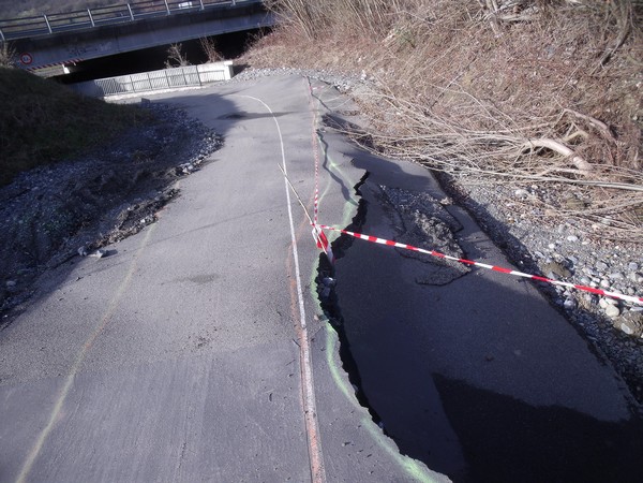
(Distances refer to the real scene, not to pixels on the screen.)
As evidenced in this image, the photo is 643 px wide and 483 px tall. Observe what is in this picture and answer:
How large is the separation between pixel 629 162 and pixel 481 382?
5136 mm

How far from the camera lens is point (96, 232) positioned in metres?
7.93

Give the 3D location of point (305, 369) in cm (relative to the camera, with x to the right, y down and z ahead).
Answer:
(-16, 132, 418)

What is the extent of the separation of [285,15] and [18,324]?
90.6 feet

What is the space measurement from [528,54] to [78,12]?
25146 mm

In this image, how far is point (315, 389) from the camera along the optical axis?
3.97 metres

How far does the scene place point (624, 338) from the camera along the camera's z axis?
466cm

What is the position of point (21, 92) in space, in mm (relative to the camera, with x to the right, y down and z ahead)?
(-10481, -5194, 14219)

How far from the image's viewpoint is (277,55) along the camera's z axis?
89.8 ft

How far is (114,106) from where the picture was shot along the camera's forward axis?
16.6m

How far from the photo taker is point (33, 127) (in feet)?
43.3

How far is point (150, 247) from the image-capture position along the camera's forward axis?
23.2 ft

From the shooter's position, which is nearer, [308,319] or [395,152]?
[308,319]

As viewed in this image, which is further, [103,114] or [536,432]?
[103,114]

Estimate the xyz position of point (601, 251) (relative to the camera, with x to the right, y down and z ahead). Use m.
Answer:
(4.14, 0.15, 6.00)

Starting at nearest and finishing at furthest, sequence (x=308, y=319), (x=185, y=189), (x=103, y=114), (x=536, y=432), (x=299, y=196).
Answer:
(x=536, y=432) < (x=308, y=319) < (x=299, y=196) < (x=185, y=189) < (x=103, y=114)

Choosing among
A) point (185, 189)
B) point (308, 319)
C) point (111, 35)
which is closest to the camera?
point (308, 319)

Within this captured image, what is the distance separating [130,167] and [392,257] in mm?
8209

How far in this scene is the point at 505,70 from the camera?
424 inches

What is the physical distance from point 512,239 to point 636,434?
11.2ft

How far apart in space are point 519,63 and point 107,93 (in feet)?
79.1

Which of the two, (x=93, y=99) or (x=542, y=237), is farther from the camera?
(x=93, y=99)

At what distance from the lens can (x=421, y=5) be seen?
15945mm
